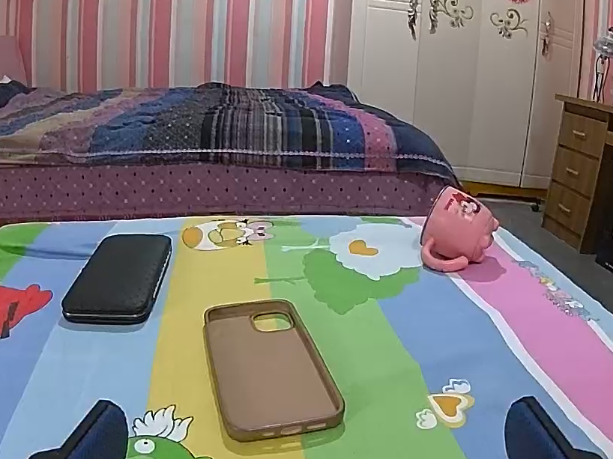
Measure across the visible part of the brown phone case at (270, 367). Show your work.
Real size ~ 7.9 cm
Edge pixels: (212, 379), (321, 358)
Apparent size = sqrt((321 - 212)**2 + (379 - 358)**2) = 111 px
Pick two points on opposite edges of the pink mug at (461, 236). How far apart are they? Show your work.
Real size ~ 7.5 cm
Edge pixels: (426, 219), (486, 249)
Apparent size = sqrt((486 - 426)**2 + (249 - 219)**2) = 67 px
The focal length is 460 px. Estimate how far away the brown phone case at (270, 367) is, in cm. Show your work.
Distance from the camera = focal length * real size / apparent size = 460 * 7.9 / 111 = 32.7 cm
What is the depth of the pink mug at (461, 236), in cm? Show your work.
Distance from the camera = focal length * real size / apparent size = 460 * 7.5 / 67 = 51.5 cm
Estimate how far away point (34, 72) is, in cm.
262.5
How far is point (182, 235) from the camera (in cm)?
51.8
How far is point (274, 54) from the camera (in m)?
2.856
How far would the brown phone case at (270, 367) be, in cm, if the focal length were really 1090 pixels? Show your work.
Distance from the camera = focal length * real size / apparent size = 1090 * 7.9 / 111 = 77.6 cm
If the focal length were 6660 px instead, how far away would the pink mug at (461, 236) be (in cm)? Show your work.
Distance from the camera = focal length * real size / apparent size = 6660 * 7.5 / 67 = 745.5 cm
